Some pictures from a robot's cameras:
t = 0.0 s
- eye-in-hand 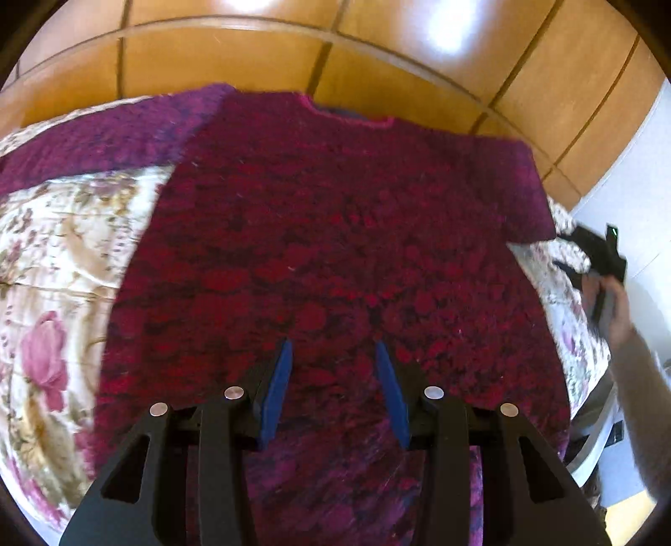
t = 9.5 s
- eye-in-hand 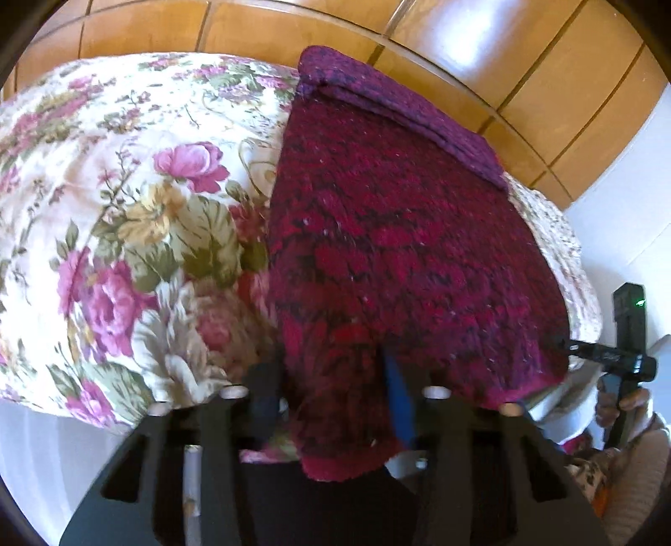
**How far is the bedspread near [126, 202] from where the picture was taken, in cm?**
11.1

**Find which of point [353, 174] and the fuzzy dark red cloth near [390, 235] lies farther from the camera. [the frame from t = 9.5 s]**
point [353, 174]

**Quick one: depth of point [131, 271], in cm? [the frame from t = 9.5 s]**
9.6

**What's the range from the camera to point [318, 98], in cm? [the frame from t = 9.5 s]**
26.7

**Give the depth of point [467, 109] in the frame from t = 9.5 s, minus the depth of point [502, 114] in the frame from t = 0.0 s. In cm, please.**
9.7

